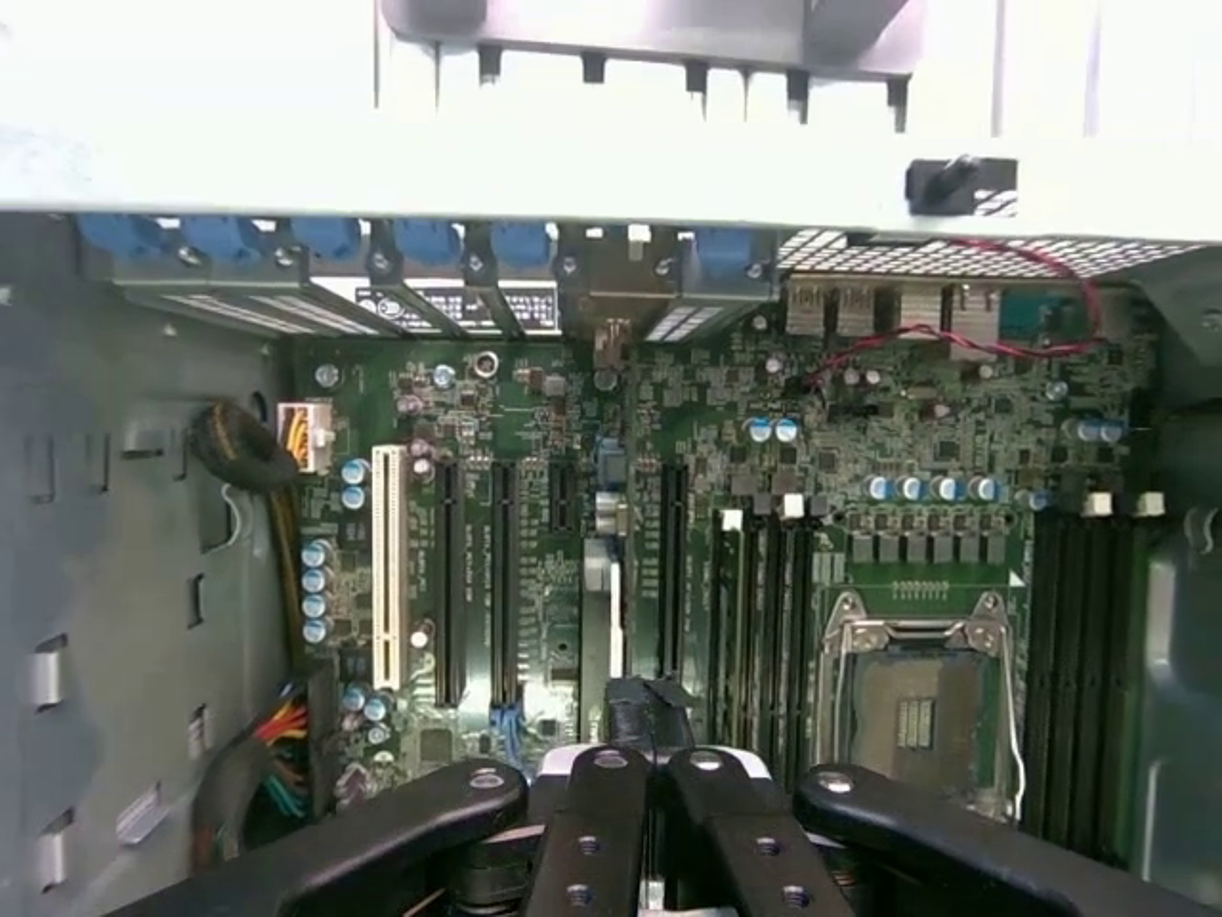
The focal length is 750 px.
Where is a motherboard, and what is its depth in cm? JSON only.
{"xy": [545, 516], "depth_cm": 27.1}
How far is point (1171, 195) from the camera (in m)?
0.126
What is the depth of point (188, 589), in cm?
20.6
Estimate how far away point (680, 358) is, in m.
0.271
